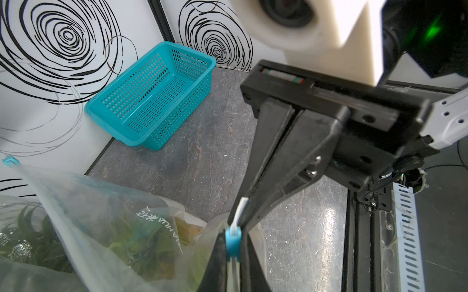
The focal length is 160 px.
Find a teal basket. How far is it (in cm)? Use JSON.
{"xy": [151, 98], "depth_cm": 61.4}
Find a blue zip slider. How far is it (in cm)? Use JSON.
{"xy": [233, 244], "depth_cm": 8.6}
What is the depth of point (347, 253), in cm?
34.1
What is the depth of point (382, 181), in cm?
38.8
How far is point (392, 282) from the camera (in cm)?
31.0
